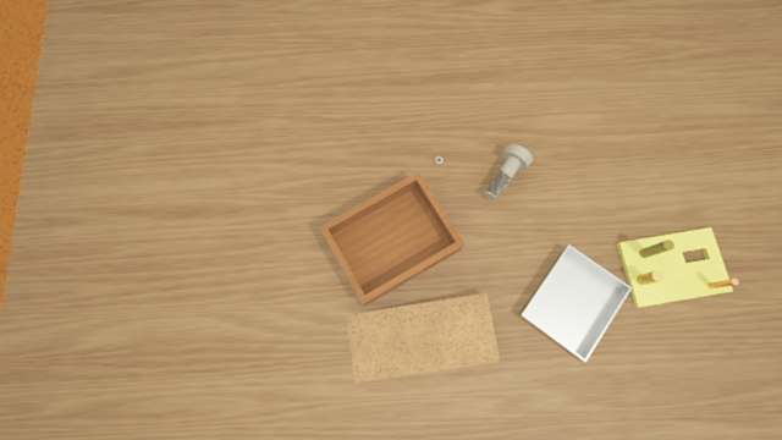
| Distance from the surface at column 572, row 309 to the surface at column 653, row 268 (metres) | 0.118 m |
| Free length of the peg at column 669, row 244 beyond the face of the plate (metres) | 0.056 m |
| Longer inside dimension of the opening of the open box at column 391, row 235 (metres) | 0.128 m |
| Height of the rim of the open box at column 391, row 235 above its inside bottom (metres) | 0.033 m |
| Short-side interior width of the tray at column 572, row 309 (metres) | 0.087 m |
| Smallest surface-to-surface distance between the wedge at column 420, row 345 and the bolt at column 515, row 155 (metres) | 0.122 m |
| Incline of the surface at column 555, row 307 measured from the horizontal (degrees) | 0 degrees |
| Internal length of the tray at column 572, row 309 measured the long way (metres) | 0.107 m |
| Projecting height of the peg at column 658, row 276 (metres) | 0.037 m |
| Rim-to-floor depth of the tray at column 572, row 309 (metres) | 0.020 m |
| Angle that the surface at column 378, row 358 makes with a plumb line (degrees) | 82 degrees |
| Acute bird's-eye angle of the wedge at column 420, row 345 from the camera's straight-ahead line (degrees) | 83 degrees |
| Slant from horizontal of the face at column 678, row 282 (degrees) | 0 degrees |
